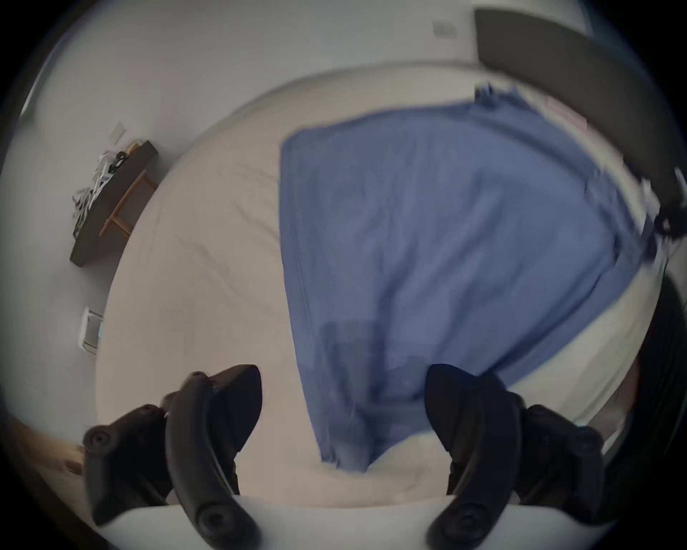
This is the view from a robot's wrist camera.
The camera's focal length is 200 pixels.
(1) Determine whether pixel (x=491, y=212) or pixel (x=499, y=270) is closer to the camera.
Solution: Of pixel (x=491, y=212) and pixel (x=499, y=270), the lower depth value goes to pixel (x=499, y=270).
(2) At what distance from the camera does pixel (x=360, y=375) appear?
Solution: Looking through the camera, pixel (x=360, y=375) is about 5.6 inches away.
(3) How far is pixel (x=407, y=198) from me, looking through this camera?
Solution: The distance between the camera and pixel (x=407, y=198) comes out to 8.1 inches.
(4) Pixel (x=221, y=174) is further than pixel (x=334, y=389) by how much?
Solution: Measured from the camera, pixel (x=221, y=174) sits behind pixel (x=334, y=389) by 8.9 inches.
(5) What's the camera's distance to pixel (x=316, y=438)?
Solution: Pixel (x=316, y=438) is at a depth of 5.0 inches.
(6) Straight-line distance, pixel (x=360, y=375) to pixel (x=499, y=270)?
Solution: The vector from pixel (x=360, y=375) to pixel (x=499, y=270) has a length of 5.9 inches.
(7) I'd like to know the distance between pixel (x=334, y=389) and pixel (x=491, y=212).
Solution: A string stretched from pixel (x=334, y=389) to pixel (x=491, y=212) would measure 9.0 inches.
